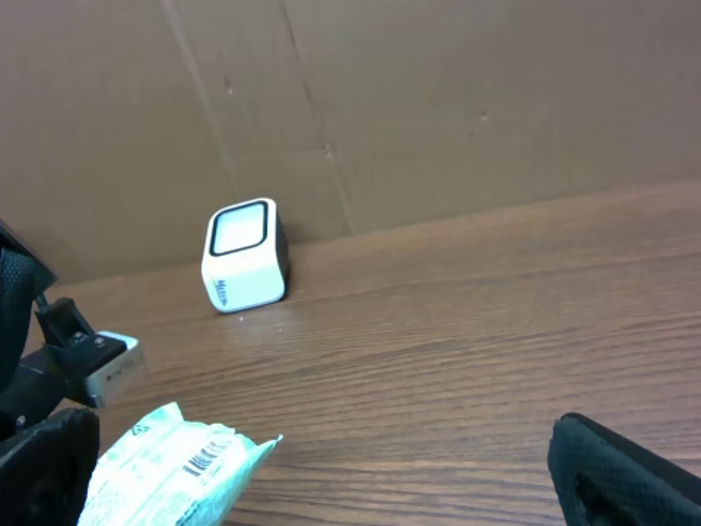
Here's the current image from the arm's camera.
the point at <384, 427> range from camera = 33 cm
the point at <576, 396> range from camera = 32 cm
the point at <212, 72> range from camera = 58 cm
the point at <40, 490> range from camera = 8 cm
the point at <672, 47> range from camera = 49 cm
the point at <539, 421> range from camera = 31 cm
